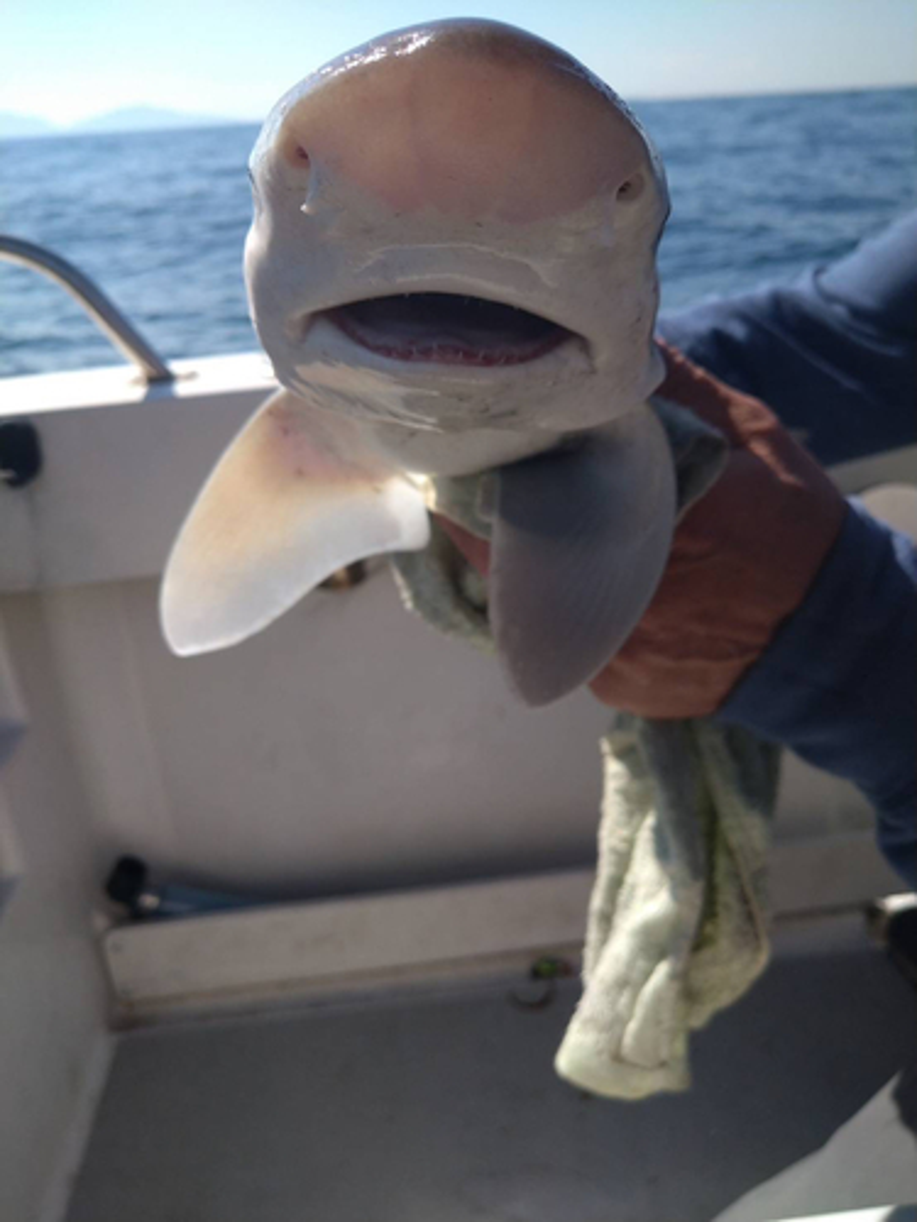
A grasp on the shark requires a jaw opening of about 10.7 centimetres.
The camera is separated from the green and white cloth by 60.5 centimetres.
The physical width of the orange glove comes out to 11.9 centimetres.
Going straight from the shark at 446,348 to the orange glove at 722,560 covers 19.5 centimetres.
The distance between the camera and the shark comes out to 37.6 centimetres.
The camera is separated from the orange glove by 53.7 centimetres.
